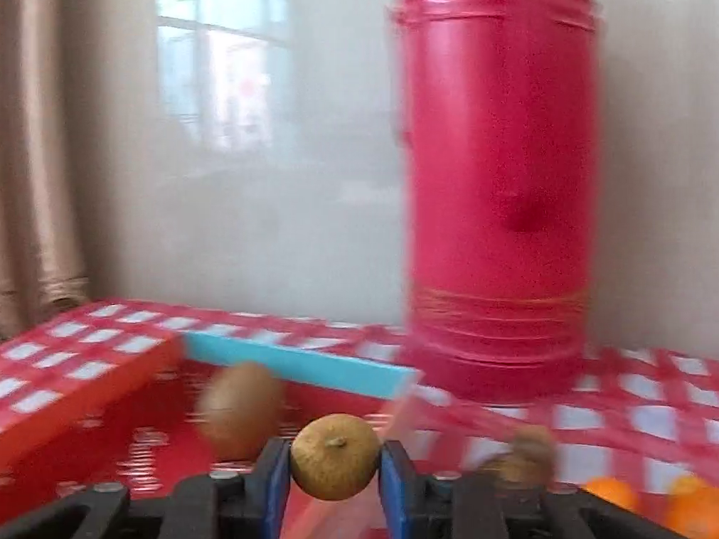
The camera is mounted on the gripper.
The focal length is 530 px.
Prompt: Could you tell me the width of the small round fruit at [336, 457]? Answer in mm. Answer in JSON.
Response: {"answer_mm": 20}

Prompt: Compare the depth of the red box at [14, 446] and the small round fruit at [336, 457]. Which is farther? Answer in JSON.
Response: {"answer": "red box"}

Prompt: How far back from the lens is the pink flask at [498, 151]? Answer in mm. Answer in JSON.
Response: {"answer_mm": 294}

